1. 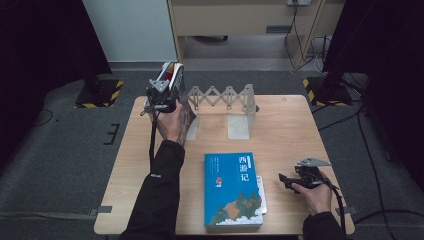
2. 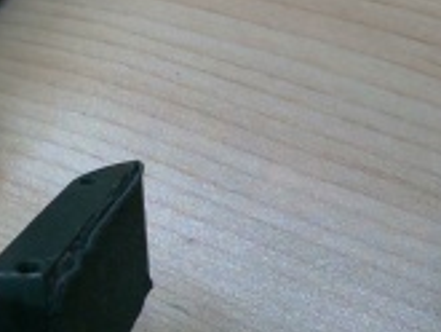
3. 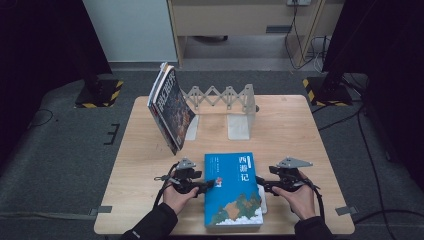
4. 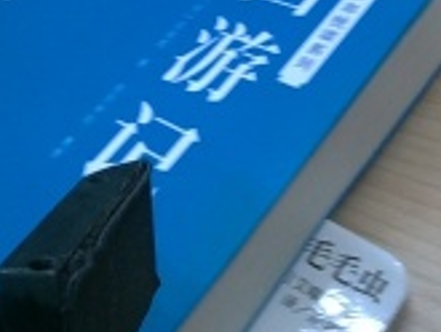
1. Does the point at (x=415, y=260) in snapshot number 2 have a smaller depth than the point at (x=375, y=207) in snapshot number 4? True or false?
True
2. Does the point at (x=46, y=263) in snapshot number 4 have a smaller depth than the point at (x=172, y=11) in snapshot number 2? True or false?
True
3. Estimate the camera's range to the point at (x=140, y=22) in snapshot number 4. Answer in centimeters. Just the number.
16.7
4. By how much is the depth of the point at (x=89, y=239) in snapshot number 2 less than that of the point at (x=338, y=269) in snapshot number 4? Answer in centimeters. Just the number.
7.0
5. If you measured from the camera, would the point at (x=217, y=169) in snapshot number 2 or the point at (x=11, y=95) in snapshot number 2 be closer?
point at (x=217, y=169) in snapshot number 2
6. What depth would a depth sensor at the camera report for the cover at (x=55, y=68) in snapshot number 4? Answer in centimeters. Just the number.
16.5
